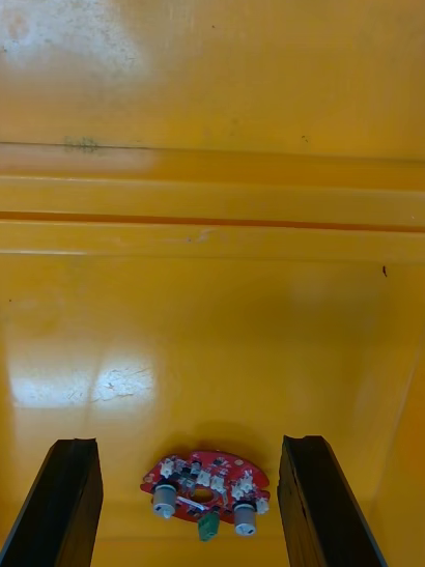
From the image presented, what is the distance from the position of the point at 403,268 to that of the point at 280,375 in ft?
0.346

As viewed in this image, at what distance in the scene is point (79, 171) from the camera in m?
0.167

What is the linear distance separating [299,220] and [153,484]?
23.6 centimetres

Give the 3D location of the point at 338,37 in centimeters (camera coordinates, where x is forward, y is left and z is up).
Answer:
(19.9, -6.3, 12.4)

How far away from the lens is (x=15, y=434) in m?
0.289

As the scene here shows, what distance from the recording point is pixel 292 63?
0.203 metres

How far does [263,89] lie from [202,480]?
0.861 ft

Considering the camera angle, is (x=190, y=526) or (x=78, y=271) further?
(x=190, y=526)

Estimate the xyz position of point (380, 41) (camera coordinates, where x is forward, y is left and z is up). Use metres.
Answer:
(0.201, -0.085, 0.122)

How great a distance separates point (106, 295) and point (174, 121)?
11.0 cm

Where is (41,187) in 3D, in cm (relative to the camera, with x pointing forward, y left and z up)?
(15.6, 6.8, 3.8)

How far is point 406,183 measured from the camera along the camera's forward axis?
18.0cm

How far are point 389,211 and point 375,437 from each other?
0.209 meters

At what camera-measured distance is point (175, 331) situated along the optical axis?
262 millimetres

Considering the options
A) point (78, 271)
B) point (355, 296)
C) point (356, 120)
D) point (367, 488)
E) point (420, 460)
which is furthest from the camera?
point (367, 488)

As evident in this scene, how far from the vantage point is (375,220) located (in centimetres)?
17.3

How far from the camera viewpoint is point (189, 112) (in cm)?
20.9

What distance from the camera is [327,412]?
11.84 inches

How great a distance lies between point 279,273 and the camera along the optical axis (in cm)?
25.1

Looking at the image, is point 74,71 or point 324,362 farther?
point 324,362

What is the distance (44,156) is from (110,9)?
78 millimetres

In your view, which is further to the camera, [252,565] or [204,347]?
[252,565]

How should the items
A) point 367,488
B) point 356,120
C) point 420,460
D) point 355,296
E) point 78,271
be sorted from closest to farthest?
1. point 356,120
2. point 78,271
3. point 355,296
4. point 420,460
5. point 367,488
